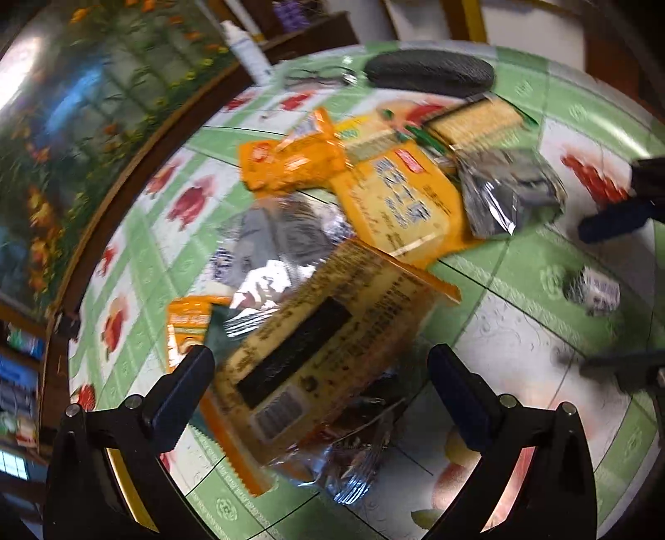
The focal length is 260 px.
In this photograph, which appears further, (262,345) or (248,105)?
(248,105)

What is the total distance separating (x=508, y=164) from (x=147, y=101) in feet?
4.229

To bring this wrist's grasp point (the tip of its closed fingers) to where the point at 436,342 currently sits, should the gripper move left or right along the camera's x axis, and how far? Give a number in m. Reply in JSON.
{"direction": "right", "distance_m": 0.059}

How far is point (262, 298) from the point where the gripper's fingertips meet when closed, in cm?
3.9

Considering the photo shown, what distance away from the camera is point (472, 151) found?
13.2 cm

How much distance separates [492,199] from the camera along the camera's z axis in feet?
0.353

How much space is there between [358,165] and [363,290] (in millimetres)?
101

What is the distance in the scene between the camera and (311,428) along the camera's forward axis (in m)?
0.083

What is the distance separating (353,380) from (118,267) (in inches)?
16.79

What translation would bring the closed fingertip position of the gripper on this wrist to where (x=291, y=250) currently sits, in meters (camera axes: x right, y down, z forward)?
(-0.016, -0.047, 0.015)

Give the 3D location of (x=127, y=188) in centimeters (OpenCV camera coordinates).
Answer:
(-81.2, -35.5, 81.6)

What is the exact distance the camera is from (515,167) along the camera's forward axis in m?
0.110

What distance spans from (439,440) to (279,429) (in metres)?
0.077

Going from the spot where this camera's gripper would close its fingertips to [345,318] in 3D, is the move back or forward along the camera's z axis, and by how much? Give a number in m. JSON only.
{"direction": "back", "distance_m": 0.027}

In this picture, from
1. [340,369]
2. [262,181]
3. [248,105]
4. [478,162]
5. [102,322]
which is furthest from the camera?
[248,105]

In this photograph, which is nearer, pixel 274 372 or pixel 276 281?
pixel 274 372

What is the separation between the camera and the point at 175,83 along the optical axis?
2.603ft

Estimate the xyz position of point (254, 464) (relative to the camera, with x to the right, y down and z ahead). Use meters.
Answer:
(-0.026, 0.078, 0.080)

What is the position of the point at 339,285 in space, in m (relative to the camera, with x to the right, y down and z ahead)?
(0.009, 0.006, 0.113)

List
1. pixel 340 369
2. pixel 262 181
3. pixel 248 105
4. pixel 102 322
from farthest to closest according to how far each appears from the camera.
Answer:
1. pixel 248 105
2. pixel 102 322
3. pixel 262 181
4. pixel 340 369

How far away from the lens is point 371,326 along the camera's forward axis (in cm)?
9.8

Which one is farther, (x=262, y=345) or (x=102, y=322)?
(x=102, y=322)

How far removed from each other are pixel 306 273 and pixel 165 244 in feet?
0.744

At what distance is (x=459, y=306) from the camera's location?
0.119 m

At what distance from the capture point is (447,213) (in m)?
0.125

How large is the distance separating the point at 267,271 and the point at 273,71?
47.9 centimetres

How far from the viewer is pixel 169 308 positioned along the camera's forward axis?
0.179m
